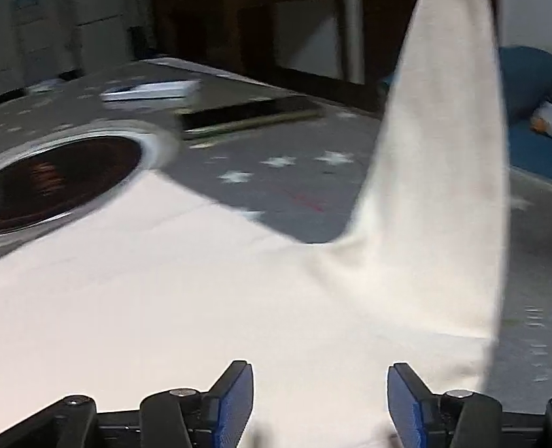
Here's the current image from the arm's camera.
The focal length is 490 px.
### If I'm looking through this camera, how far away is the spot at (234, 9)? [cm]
212.4

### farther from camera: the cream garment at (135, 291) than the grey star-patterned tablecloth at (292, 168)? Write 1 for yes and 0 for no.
0

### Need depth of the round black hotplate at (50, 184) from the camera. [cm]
47.8

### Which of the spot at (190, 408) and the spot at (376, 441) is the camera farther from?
spot at (376, 441)

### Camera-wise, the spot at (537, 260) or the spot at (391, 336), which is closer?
spot at (391, 336)

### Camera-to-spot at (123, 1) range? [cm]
426.7

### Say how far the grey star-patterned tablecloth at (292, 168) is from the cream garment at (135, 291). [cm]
19.5

